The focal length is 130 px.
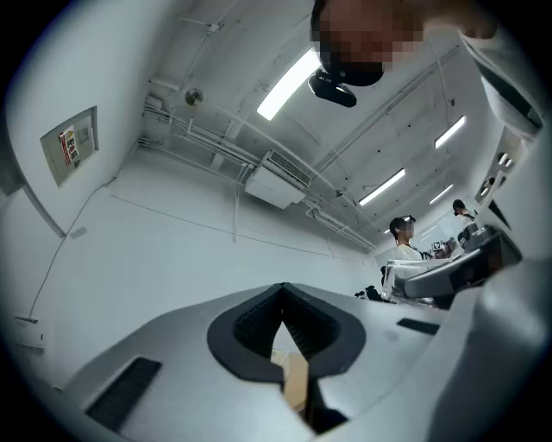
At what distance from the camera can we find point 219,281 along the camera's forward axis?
1270 mm

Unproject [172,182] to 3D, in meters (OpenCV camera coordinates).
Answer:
(-1.459, -0.524, 1.470)

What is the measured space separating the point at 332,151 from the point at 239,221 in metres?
2.18

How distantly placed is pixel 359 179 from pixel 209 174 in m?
3.59

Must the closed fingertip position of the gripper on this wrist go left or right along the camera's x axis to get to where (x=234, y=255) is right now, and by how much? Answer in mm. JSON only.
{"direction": "left", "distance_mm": 560}

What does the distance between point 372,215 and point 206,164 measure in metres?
5.96

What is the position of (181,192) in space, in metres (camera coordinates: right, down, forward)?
(-1.312, -0.388, 1.518)

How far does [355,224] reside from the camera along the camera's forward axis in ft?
16.12

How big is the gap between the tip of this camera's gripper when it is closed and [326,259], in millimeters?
3180

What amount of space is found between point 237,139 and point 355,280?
464.4cm

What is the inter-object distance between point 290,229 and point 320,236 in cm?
113.9

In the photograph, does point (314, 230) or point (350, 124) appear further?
point (314, 230)

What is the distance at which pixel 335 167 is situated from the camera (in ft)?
9.19

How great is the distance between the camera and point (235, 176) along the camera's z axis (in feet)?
7.45

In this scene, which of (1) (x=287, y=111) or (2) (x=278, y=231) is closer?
(1) (x=287, y=111)

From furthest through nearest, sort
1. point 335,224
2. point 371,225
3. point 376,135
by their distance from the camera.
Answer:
point 371,225
point 335,224
point 376,135

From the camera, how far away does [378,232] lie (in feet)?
18.59

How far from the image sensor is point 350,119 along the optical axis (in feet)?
5.80

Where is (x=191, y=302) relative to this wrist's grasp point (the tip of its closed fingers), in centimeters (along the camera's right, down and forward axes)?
(-82.4, 71.8, 86.1)

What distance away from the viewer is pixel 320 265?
2.65 metres

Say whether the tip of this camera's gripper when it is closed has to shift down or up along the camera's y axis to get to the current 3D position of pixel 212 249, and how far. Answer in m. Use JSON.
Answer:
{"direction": "down", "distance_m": 0.284}

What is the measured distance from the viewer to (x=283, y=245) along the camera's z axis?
89.10 inches

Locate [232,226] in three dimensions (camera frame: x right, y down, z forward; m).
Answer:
(-0.648, 0.087, 1.797)

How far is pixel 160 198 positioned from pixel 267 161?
150.7 cm

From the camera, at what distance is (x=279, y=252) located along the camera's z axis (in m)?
2.12

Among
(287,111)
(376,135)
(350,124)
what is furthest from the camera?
(376,135)

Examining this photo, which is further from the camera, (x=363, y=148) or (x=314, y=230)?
(x=314, y=230)
